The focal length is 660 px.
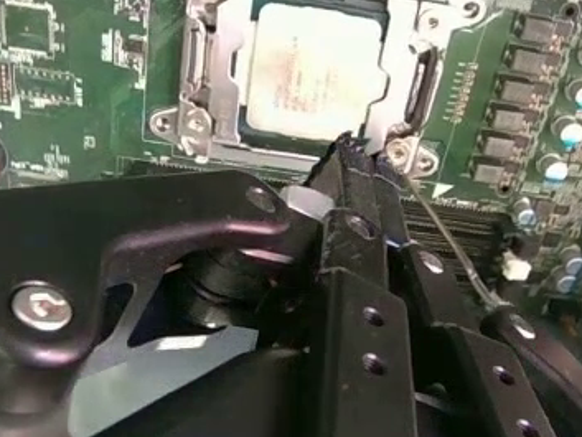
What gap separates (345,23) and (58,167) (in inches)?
4.53

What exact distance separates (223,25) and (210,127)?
0.036 meters

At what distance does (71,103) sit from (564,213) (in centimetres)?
18.3

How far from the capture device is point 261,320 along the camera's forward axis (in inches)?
4.40

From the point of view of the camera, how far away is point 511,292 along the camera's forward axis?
0.803 feet

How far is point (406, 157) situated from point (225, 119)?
64 mm

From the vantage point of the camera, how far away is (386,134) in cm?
22.2

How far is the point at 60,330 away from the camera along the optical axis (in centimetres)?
6.9

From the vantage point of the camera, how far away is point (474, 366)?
0.091m

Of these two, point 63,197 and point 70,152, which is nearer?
point 63,197

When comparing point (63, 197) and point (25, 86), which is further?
point (25, 86)

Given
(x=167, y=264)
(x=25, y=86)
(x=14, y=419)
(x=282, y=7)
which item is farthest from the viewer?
(x=25, y=86)

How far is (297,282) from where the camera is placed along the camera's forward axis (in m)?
0.112

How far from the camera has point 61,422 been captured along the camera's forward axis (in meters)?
0.071

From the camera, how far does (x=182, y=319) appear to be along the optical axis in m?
0.107

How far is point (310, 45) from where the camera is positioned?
0.671 ft

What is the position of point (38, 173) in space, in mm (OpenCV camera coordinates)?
(-92, -16, 240)

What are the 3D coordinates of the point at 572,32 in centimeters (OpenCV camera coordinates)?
(9.1, -6.0, 20.9)

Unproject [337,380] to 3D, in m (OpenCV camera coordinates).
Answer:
(0.005, 0.019, 0.075)

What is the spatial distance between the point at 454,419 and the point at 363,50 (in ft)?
0.466

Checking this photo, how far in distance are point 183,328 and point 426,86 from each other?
0.457 feet

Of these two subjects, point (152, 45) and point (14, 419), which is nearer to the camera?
point (14, 419)

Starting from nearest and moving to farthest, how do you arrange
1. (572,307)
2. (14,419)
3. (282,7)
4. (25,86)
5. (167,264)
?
(14,419)
(167,264)
(282,7)
(25,86)
(572,307)
